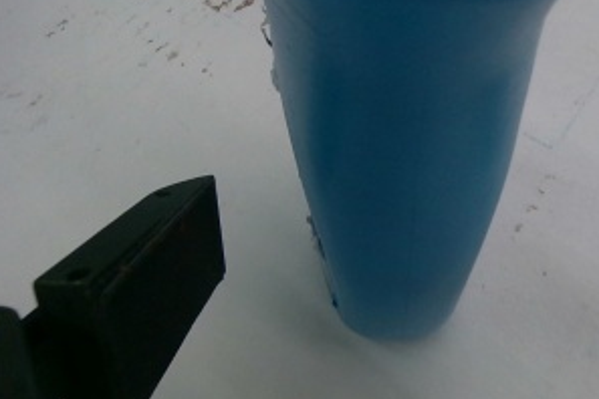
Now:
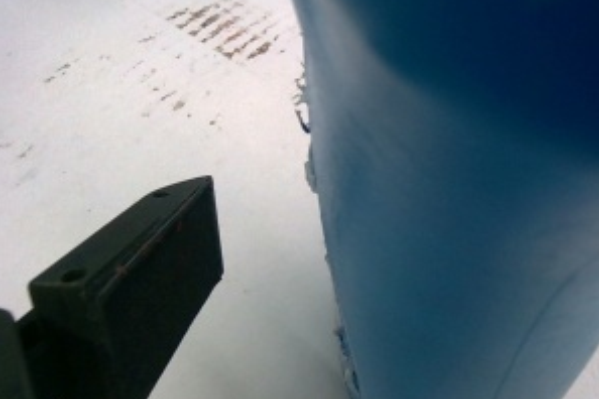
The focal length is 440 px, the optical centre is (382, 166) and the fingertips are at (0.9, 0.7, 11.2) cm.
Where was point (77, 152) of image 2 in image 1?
[82, 99]
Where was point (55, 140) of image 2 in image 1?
[61, 89]
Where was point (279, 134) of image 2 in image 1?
[265, 79]
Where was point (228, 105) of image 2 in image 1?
[219, 54]
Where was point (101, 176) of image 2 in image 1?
[106, 120]
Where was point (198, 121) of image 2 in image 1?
[191, 70]
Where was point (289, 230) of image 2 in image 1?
[277, 178]
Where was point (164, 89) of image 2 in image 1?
[158, 41]
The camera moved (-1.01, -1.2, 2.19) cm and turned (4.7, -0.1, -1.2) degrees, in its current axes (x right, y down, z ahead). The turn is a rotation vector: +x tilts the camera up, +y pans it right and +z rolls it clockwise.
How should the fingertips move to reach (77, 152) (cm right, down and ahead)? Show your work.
Same point in image 1: (82, 99)
Lens distortion: small
With the camera's turn undone = (82, 99) rotated by (-4.7, 0.1, 1.2) degrees = (87, 129)
Disparity in y = 129 - 152 = -23 px
Pixels from centre = 129 - 166 = -37 px
Depth = (focal length × move down - pixels from centre × move ahead) / disparity = (440 × (-1.2) - (-37) × 2.19) / (-23) = (-528 - (-81.03)) / (-23) = -446.97 / (-23) = 19.4 cm
Right of the camera ≈ -13.6 cm
Down from the camera ≈ -0.6 cm
Offset = (right, down, depth) - fingertips = (-13.6, -0.6, 19.4) - (0.9, 0.7, 11.2) = (-14.5, -1.3, 8.2) cm
Between the fingers? no
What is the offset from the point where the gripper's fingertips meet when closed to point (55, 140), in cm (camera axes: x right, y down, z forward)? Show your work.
Same point in image 1: (61, 89)
Lens distortion: small
With the camera's turn undone = (61, 89) rotated by (-4.7, 0.1, 1.2) degrees = (67, 119)
Disparity in y = 119 - 140 = -21 px
Pixels from centre = 119 - 166 = -47 px
Depth = (focal length × move down - pixels from centre × move ahead) / disparity = (440 × (-1.2) - (-47) × 2.19) / (-21) = (-528 - (-102.93)) / (-21) = -425.07 / (-21) = 20.2 cm
Right of the camera ≈ -15.2 cm
Down from the camera ≈ -1.2 cm
Offset = (right, down, depth) - fingertips = (-15.2, -1.2, 20.2) - (0.9, 0.7, 11.2) = (-16.1, -1.9, 9.0) cm
Between the fingers? no
